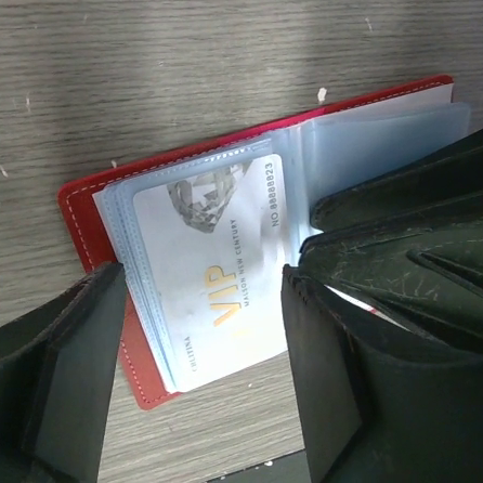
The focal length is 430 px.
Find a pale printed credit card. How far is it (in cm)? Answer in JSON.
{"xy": [214, 225], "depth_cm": 15.3}
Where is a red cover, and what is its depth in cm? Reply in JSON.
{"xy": [75, 198], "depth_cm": 14.3}
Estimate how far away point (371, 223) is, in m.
0.136
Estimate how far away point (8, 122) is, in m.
0.129
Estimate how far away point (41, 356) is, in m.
0.075
